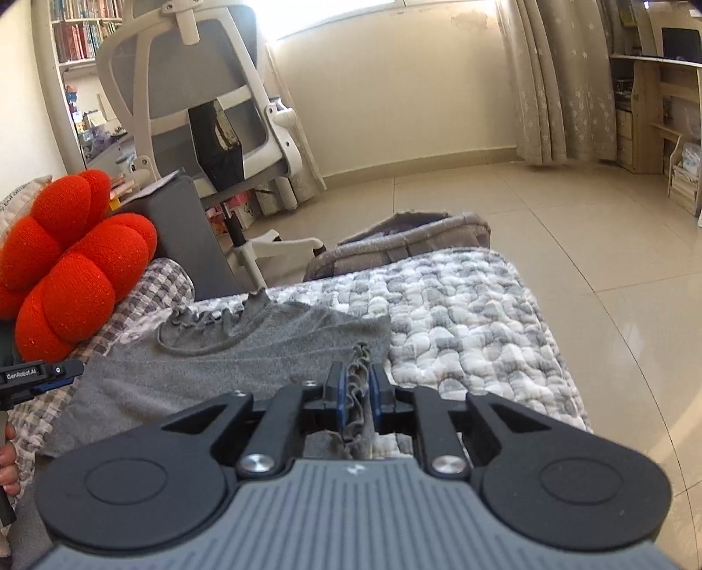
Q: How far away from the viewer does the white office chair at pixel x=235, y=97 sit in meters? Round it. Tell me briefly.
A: Close to 0.8 m.
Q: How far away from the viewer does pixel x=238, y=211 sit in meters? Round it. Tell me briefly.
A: Close to 1.8 m.
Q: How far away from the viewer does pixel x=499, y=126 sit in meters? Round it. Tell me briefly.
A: Close to 1.7 m.
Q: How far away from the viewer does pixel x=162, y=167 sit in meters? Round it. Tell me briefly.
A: Close to 0.8 m.
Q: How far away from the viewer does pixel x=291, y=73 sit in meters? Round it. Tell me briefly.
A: Close to 1.6 m.
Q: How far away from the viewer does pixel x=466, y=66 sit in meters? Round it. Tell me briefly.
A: Close to 1.5 m.
